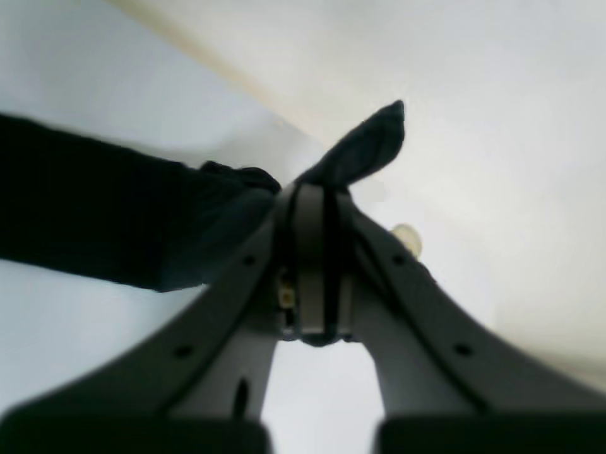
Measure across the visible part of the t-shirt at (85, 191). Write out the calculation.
Physical size ≈ 16.1 cm
Opposite edges: (64, 271), (99, 140)
Size in the image = √((99 − 64)² + (271 − 140)²) = 136 px
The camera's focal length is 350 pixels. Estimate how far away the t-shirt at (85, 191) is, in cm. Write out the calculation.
Depth = focal length × physical size ÷ size in the image = 350 × 16.1 ÷ 136 = 41.4 cm
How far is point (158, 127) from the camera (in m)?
0.470
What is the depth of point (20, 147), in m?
0.388
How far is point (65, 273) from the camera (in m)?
0.384
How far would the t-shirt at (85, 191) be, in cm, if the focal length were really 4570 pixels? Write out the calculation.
Depth = focal length × physical size ÷ size in the image = 4570 × 16.1 ÷ 136 = 541.0 cm
